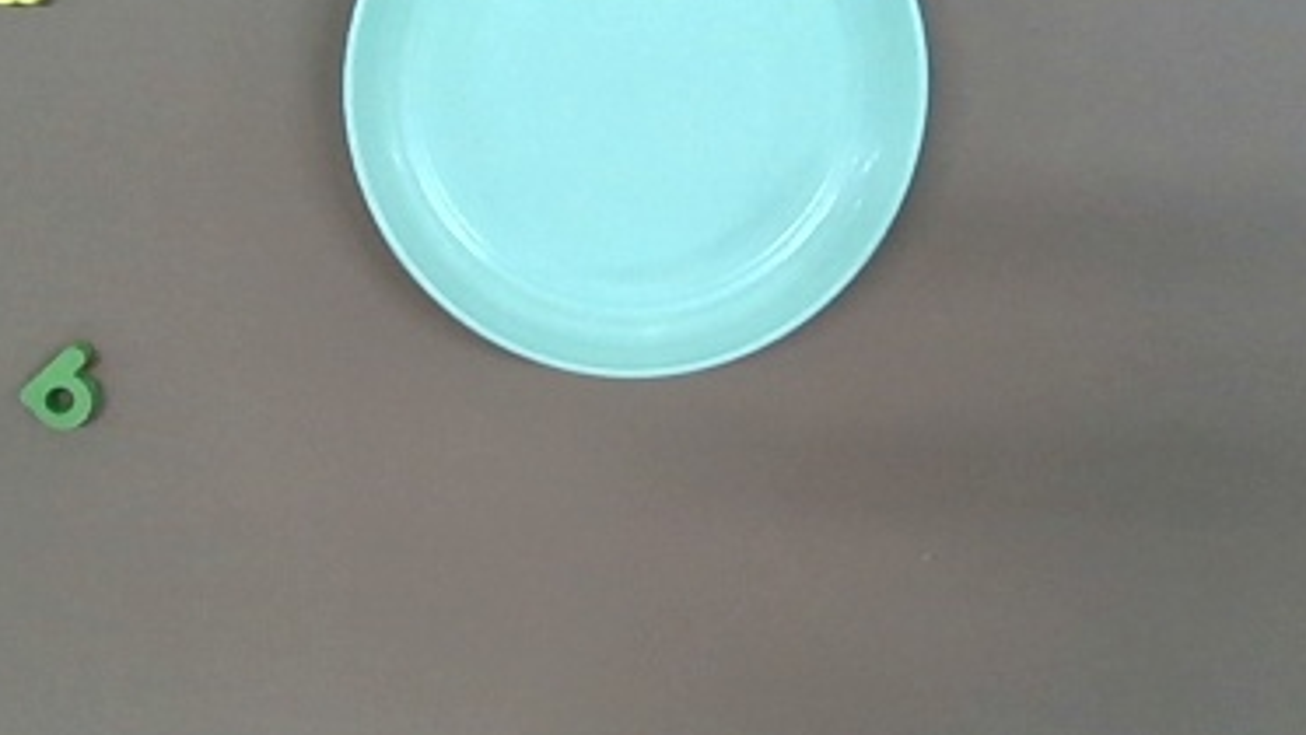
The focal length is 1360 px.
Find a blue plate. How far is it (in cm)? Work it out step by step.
Pixel: (635, 61)
Endpoints: (347, 52), (922, 115)
Size in the image = sqrt((922 - 347)**2 + (115 - 52)**2) = 578 px
Actual size ~ 19.6 cm
Distance from the camera = focal length * actual size / size in the image = 1360 * 19.6 / 578 = 46.1 cm
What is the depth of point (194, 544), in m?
0.54
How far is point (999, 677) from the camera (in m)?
0.56
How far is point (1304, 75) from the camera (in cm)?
48.3
